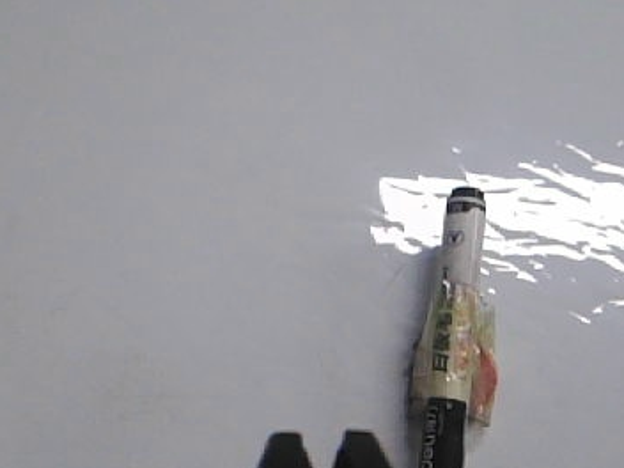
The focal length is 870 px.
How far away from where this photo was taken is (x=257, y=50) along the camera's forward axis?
0.380 m

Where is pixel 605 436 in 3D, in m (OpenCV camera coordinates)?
(0.106, 0.073, 0.314)

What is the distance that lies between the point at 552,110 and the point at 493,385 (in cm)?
12.8

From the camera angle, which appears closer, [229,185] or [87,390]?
[87,390]

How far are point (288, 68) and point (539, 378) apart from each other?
0.166 meters

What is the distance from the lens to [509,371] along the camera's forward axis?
324mm

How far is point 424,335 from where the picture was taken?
308mm

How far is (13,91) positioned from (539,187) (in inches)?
8.69

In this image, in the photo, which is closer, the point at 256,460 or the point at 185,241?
the point at 256,460

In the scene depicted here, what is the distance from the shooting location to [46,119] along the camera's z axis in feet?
1.188

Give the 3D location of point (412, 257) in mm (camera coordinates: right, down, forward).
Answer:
(39, 9, 342)

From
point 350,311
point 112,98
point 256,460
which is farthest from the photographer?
point 112,98

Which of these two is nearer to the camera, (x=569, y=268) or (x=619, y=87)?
(x=569, y=268)

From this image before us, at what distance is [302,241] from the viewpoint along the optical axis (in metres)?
0.344

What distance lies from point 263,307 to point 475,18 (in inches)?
6.49

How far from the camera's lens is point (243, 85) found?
37.3 cm

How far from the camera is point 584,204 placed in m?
0.354

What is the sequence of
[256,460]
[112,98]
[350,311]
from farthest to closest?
[112,98] → [350,311] → [256,460]

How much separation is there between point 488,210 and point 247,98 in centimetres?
11.1

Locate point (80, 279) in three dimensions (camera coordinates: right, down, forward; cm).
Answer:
(-8.8, 1.7, 33.3)

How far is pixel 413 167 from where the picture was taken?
359mm

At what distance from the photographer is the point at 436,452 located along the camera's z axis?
28.6 cm

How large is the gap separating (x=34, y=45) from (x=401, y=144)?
6.36 inches
